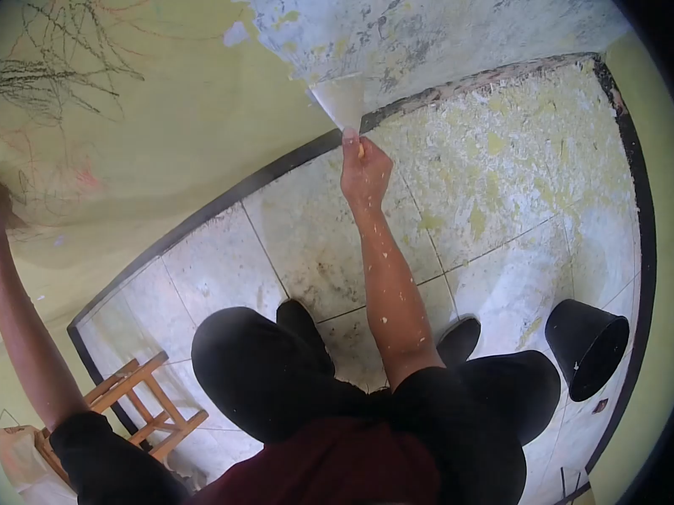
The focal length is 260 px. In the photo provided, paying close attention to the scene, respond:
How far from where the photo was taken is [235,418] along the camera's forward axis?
0.313 m

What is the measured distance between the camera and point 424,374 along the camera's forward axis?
0.569 meters

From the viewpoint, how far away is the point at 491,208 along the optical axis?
0.536 meters

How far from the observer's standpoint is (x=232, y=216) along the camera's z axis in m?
0.662

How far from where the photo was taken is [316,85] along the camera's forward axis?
0.272 metres

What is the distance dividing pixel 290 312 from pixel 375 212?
1.306 ft

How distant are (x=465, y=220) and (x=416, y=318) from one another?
0.325 metres

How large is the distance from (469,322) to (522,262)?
8.29 inches

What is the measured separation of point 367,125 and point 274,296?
49.4 cm

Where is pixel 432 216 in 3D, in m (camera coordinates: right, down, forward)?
(0.225, -0.082, 0.571)

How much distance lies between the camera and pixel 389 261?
360mm

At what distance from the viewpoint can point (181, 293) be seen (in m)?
0.753

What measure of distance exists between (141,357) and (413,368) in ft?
4.162

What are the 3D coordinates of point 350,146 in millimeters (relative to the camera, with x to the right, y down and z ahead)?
(21, -142, 328)

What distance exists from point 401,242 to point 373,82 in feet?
1.214

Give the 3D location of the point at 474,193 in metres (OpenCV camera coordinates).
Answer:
(0.329, -0.138, 0.537)

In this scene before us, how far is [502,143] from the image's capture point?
1.615 ft

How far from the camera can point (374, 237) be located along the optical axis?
0.361 m
